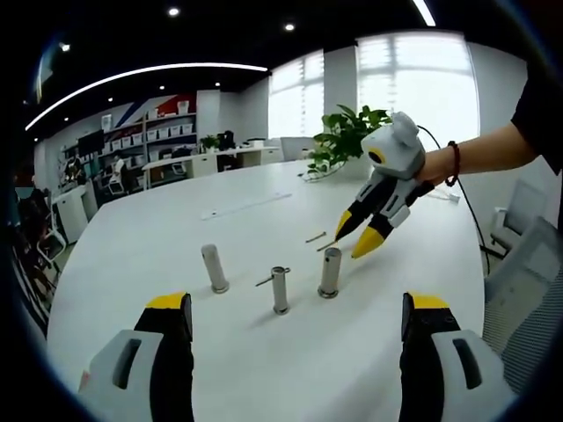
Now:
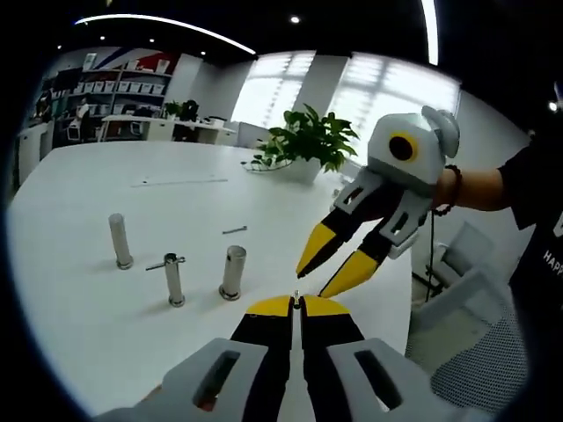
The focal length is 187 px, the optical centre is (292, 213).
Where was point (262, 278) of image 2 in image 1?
[352, 273]
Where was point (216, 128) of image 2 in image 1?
[258, 149]
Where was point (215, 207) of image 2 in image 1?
[290, 221]
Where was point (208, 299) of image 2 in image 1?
[309, 301]
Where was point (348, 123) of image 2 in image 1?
[384, 111]
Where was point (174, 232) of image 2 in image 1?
[261, 251]
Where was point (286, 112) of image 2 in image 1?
[323, 117]
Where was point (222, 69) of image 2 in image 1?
[242, 93]
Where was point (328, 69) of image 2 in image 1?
[342, 63]
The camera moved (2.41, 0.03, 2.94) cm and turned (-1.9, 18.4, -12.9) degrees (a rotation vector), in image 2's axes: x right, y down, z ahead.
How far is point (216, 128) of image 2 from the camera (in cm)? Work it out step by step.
In image 1: (258, 149)
Lens distortion: too large to triangulate
Depth by eye ≈ 297.1 cm
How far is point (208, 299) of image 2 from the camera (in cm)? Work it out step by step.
In image 1: (309, 301)
Lens distortion: too large to triangulate
Depth by eye ≈ 17.5 cm
